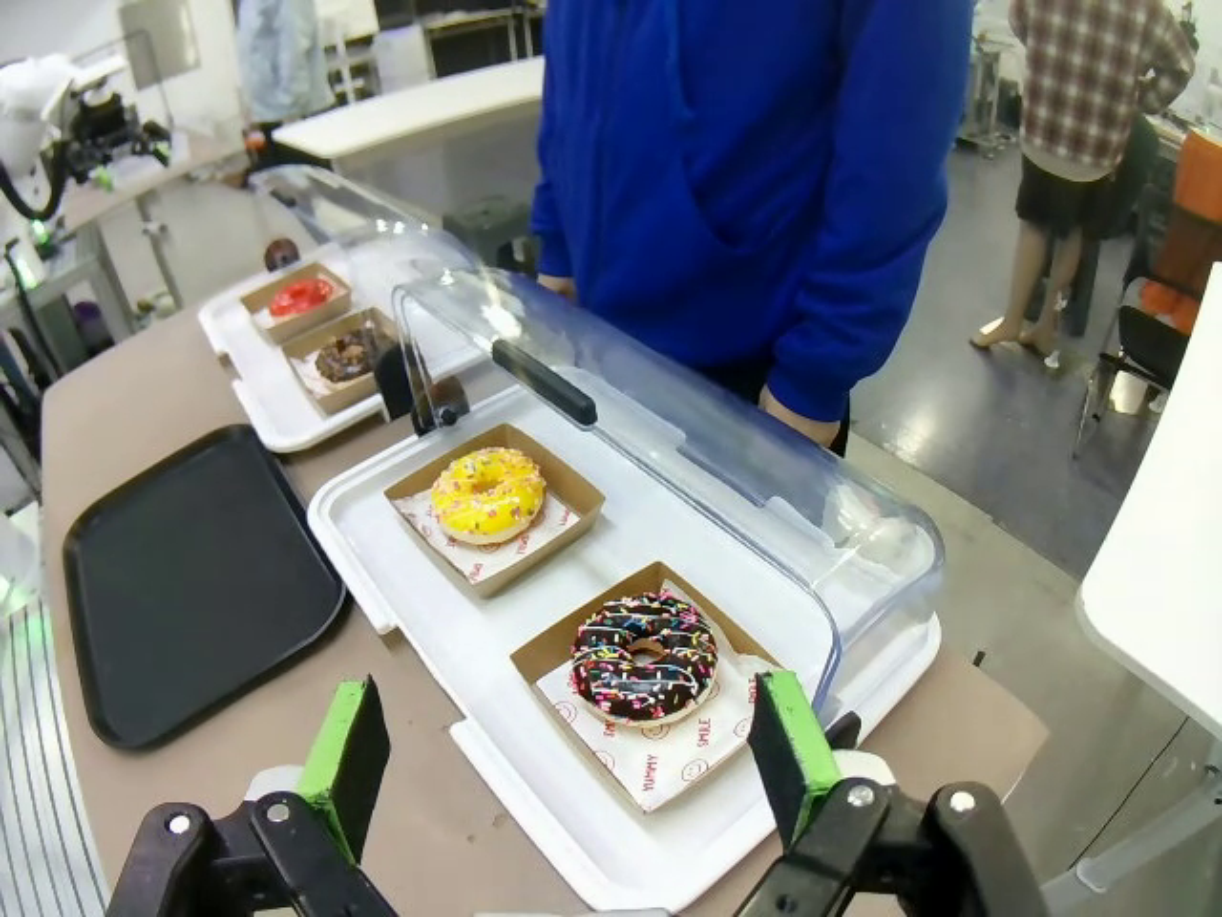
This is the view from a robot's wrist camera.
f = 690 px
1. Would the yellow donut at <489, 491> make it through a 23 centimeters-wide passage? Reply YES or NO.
YES
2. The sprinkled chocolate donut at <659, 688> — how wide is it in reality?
9.1 centimeters
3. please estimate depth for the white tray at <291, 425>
68.3 centimeters
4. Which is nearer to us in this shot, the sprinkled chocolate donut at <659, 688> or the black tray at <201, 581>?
the sprinkled chocolate donut
